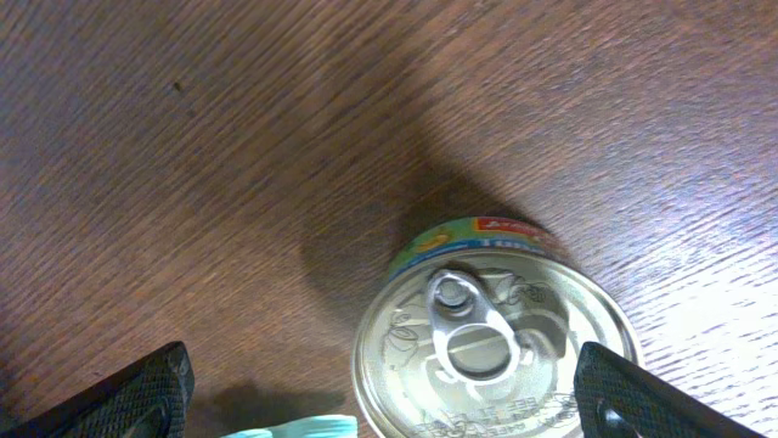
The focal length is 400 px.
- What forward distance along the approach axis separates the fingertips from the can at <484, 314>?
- 0.3 inches
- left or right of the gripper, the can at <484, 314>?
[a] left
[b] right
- b
